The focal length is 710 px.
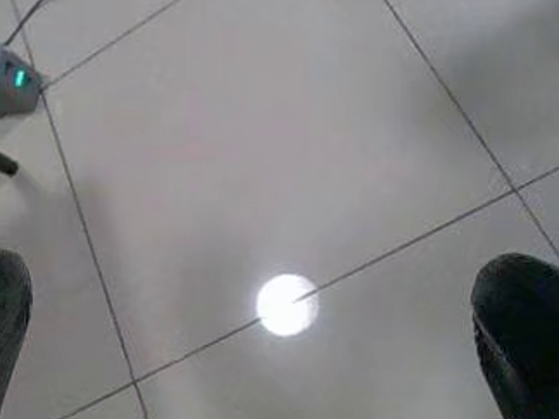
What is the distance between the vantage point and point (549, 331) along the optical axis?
8.7 cm

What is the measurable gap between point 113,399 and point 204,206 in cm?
30.2

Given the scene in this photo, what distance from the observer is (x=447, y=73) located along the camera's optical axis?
3.159 ft

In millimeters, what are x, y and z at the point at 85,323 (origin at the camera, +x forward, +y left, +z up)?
(1008, 287, -168)

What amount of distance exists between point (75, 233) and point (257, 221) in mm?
299

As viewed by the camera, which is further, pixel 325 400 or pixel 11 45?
pixel 11 45

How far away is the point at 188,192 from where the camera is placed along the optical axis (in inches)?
40.21

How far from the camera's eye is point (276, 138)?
100.5 centimetres

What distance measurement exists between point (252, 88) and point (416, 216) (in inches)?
12.17

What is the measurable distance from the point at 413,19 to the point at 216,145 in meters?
0.324

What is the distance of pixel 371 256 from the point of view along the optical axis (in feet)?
3.009

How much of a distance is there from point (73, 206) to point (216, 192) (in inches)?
9.62

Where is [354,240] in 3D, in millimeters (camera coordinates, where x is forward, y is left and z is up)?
(929, -95, -40)

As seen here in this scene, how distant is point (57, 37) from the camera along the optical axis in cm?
119.4

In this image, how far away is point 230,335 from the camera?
937 millimetres

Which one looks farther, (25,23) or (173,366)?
(25,23)

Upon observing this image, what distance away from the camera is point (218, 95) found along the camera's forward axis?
105.6cm

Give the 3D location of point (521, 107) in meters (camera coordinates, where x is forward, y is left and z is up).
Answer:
(0.923, -0.300, 0.127)

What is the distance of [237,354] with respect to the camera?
927mm

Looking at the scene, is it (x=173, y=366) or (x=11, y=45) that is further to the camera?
(x=11, y=45)

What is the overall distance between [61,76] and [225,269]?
47.2cm
